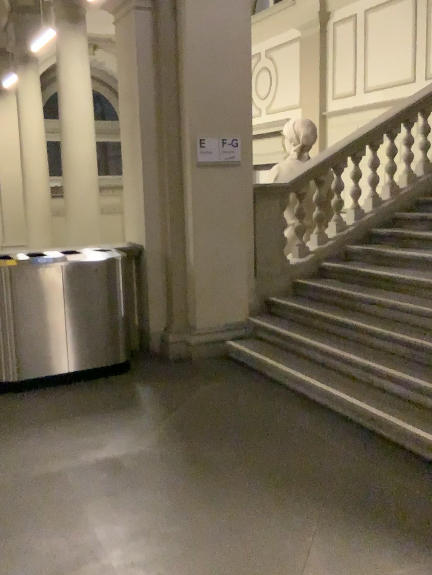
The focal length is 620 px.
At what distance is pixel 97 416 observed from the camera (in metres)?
4.14

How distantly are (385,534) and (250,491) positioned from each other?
2.27 feet

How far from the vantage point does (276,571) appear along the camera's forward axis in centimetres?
245

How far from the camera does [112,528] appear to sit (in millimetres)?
2781

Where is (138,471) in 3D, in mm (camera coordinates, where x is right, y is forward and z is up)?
(-422, 3336, -993)

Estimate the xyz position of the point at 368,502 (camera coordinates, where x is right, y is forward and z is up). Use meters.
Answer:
(0.72, 2.96, -1.02)

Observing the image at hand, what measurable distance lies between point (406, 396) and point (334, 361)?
83 centimetres

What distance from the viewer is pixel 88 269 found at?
485 cm

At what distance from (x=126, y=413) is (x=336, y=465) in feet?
4.96

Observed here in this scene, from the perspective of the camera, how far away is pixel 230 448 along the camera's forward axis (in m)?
3.61

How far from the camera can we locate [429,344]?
423 cm

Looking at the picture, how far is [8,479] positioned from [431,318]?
10.1ft

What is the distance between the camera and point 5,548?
2.64 meters

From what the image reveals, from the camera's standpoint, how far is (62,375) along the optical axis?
489 centimetres

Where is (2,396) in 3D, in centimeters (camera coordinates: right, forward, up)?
(-159, 457, -81)

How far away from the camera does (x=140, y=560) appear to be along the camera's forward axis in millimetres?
2543
